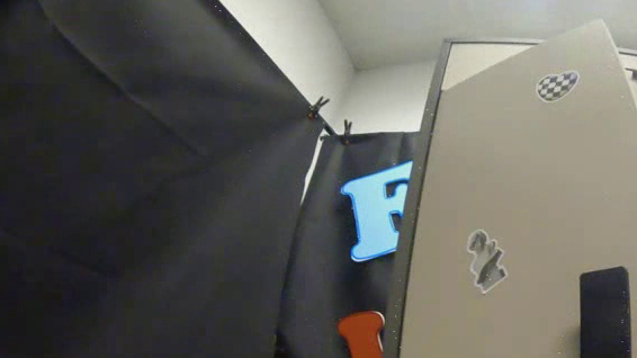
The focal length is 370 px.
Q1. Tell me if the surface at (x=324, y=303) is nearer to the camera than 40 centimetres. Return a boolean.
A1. false

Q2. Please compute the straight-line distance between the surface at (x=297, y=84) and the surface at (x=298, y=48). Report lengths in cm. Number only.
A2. 22.5

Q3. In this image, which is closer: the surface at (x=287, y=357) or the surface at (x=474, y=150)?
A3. surface at (x=474, y=150)

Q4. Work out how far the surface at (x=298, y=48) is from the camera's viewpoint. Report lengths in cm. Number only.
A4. 182.1

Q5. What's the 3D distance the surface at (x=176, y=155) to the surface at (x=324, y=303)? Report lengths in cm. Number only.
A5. 55.4

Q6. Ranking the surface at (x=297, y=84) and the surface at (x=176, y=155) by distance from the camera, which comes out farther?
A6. surface at (x=297, y=84)

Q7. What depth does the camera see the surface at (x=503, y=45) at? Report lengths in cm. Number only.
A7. 52.5

